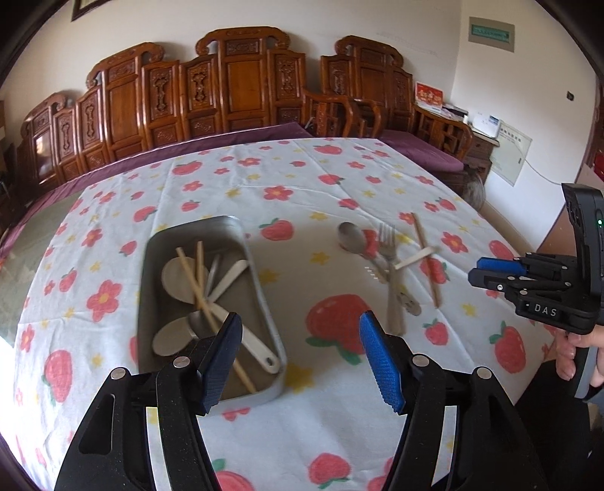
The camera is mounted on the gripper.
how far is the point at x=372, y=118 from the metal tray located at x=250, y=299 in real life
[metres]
0.967 m.

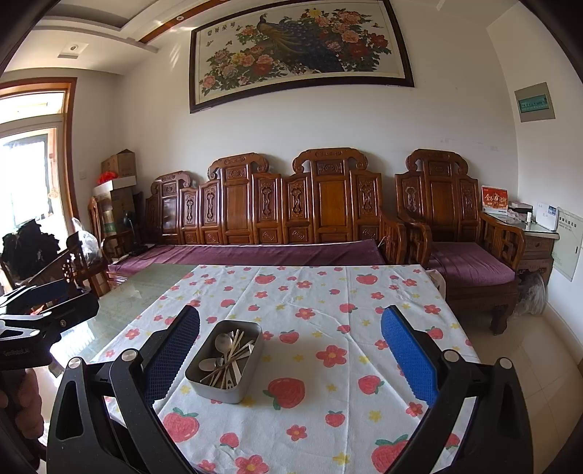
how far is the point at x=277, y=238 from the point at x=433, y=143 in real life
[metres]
1.369 m.

